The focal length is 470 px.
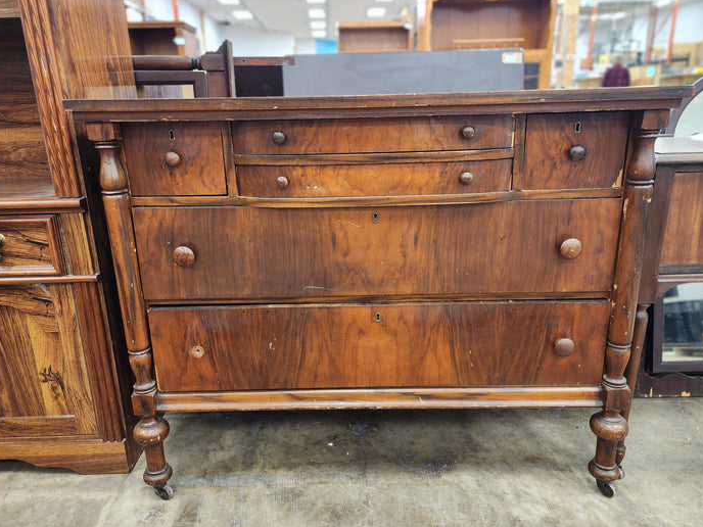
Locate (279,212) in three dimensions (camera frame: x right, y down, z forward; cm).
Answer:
(-18, -13, 120)

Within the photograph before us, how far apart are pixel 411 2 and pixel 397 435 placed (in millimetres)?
13523

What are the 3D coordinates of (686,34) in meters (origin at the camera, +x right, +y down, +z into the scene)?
(9.43, -6.46, 13.54)

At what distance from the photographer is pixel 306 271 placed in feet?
4.07

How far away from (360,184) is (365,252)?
178 millimetres

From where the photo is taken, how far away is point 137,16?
6977mm

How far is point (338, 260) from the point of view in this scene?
124 cm

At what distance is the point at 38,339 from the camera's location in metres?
1.38

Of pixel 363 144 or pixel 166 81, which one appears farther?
pixel 166 81

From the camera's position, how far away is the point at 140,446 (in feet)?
5.22

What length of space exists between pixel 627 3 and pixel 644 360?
909cm

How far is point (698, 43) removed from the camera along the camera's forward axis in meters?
7.86

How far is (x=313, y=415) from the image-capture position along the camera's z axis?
5.87 ft

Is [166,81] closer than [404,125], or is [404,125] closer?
[404,125]

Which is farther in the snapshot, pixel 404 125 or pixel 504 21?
pixel 504 21

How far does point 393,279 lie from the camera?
125cm

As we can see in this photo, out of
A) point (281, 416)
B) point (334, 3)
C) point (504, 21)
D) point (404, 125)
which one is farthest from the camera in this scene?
point (334, 3)

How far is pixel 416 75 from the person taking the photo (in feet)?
5.40

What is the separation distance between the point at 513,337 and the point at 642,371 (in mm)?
862

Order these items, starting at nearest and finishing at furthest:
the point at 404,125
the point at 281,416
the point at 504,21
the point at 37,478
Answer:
the point at 404,125 < the point at 37,478 < the point at 281,416 < the point at 504,21

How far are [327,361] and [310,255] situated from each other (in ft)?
0.99

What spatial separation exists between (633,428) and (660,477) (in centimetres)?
26

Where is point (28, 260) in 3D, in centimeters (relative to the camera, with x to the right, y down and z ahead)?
(-90, -1, 131)
